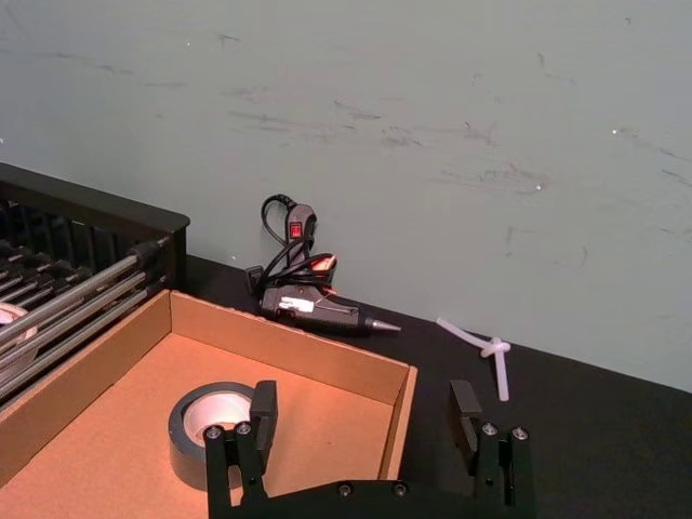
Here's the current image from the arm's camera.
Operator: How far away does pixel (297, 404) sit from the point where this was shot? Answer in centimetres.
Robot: around 30.0 centimetres
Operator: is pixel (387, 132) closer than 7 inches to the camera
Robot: no
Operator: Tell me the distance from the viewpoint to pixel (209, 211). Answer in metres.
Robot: around 0.433 metres
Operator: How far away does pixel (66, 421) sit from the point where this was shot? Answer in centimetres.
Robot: around 25.5 centimetres
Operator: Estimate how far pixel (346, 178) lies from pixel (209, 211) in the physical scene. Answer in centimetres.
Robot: around 15.3 centimetres
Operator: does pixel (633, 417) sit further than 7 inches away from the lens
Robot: yes
